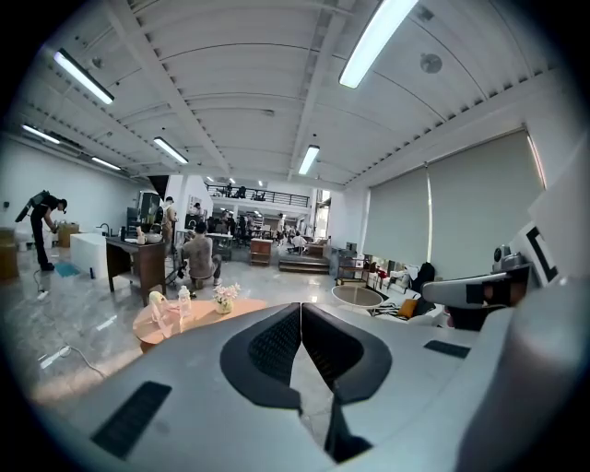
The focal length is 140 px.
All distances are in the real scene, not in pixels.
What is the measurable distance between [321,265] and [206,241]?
308.4 cm

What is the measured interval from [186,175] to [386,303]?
574.2 centimetres

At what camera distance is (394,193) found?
2570 mm

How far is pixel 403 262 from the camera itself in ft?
7.204

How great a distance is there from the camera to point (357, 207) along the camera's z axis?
3590 millimetres

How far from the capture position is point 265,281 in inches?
106.77

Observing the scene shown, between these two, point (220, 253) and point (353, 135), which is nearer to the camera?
point (353, 135)

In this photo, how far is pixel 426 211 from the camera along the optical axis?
1.826 m

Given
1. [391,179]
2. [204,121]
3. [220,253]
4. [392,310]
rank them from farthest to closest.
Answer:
[220,253] > [391,179] > [204,121] > [392,310]

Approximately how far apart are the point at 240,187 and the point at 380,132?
4845 mm

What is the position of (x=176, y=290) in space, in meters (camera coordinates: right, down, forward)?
(-1.799, 0.827, 1.606)

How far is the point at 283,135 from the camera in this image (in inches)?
87.10

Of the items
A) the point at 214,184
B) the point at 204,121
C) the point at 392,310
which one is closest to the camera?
the point at 392,310

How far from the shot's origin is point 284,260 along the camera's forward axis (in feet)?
13.276

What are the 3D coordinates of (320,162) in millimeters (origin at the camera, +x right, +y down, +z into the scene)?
(542, -1736, 3081)

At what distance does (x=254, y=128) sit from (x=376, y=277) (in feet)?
11.897

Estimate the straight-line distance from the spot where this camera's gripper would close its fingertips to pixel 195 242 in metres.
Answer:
2.275

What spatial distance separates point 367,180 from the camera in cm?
309.3

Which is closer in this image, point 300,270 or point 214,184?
point 300,270

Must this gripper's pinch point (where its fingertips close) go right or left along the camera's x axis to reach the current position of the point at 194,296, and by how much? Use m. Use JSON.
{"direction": "left", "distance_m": 1.415}

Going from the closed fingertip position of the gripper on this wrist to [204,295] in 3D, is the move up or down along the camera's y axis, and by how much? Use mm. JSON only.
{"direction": "down", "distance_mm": 820}

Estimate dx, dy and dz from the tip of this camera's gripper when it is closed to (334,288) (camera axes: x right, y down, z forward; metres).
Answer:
(0.439, 0.593, 1.505)

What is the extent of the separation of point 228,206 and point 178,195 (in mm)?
1869

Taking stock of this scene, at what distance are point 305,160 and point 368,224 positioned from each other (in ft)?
7.129

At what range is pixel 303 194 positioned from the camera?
215.45 inches

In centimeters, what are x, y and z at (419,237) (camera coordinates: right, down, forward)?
(208.1, 3.5, 192.7)
